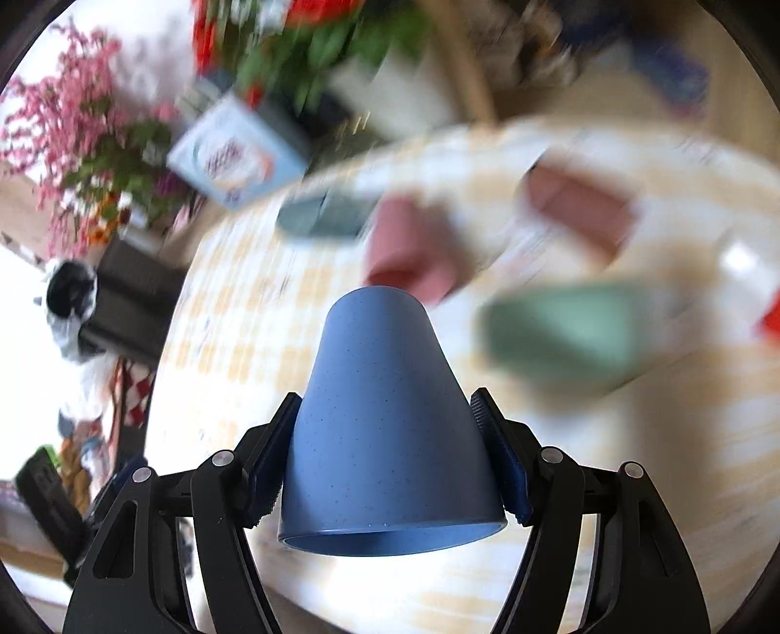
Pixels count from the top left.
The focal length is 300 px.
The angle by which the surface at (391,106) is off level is 77°.
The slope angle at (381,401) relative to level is 36°.
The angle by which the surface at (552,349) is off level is 44°.
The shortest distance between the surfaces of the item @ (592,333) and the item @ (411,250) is 47 millimeters.
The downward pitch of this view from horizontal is 55°.
